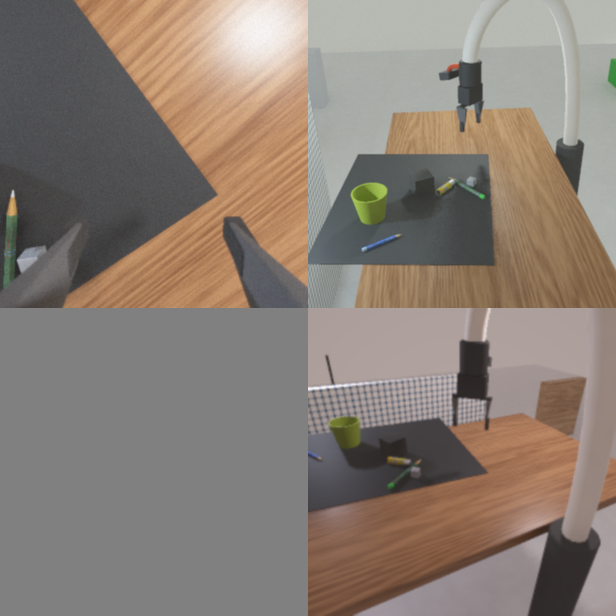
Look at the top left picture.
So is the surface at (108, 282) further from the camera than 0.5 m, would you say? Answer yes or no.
No

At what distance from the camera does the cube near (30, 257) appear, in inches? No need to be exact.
About 10 in.

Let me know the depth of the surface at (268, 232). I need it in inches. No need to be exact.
Looks like 11 in.

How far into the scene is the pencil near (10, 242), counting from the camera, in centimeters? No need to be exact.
I'd say 27 cm.

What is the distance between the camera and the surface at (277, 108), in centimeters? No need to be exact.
Around 25 cm.

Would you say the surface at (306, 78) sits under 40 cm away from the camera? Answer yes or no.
Yes

